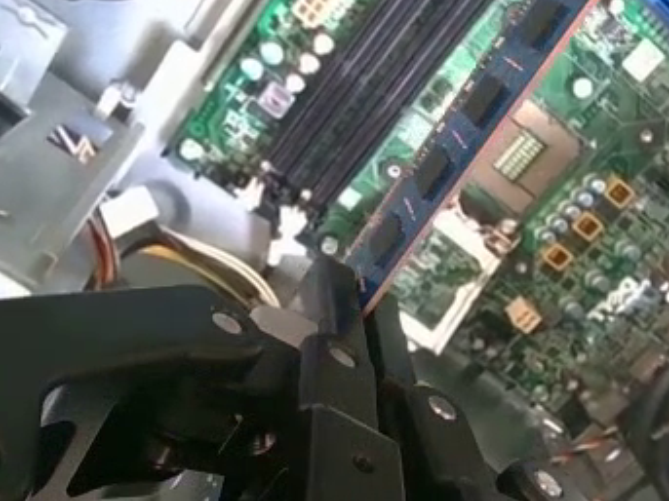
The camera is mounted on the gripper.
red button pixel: no red button in view
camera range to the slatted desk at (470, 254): no slatted desk in this image
